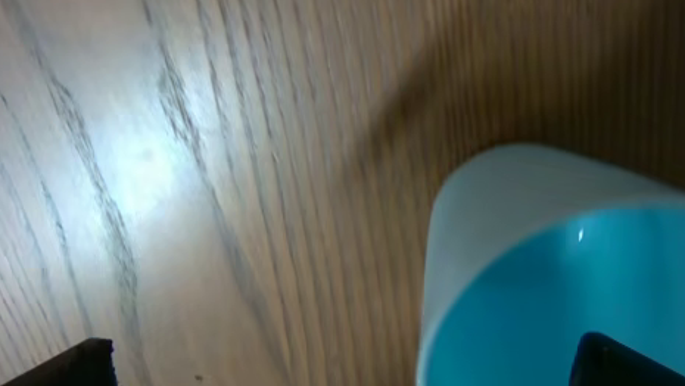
- the surface at (424, 199) depth from viewpoint: 174 mm
- the surface at (361, 149) depth value: 170 mm
- real distance the surface at (343, 152) to the surface at (361, 149): 6 mm
- closer to camera (the surface at (374, 49) vs the surface at (95, 190)): the surface at (374, 49)
- viewer distance to the surface at (363, 339): 196 mm
- the surface at (363, 339) ↔ the surface at (95, 190) distance: 121 mm
- the surface at (19, 133) depth from viewpoint: 178 mm
